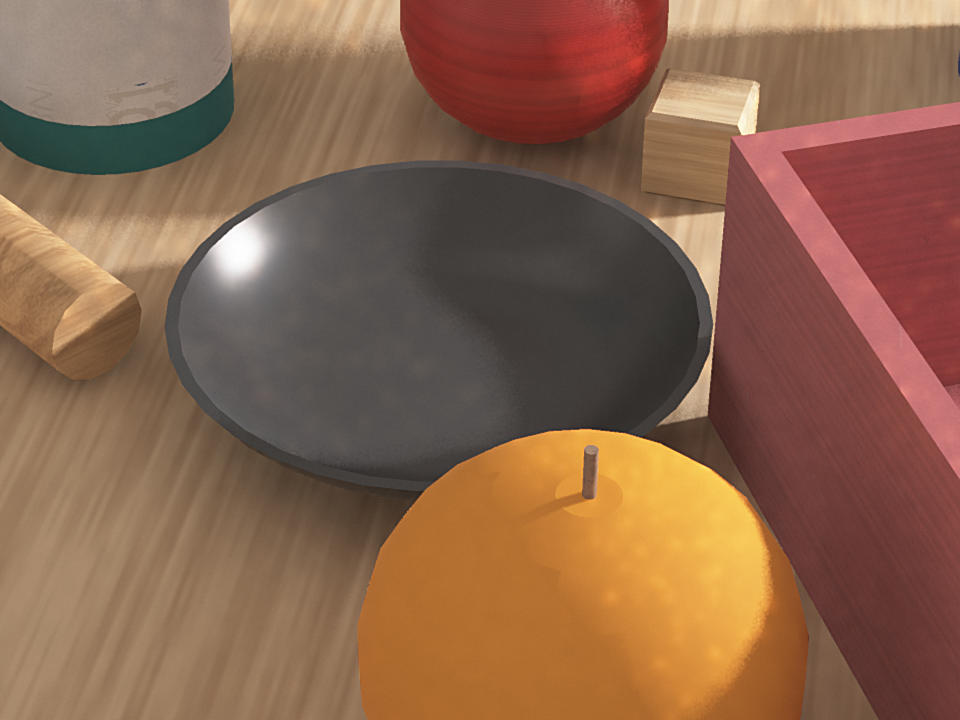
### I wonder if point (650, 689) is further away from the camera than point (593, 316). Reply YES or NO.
NO

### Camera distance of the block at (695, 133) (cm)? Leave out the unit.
61.3

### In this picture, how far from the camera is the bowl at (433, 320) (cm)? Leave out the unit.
58.0

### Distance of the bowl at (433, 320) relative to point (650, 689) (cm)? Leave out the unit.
18.8

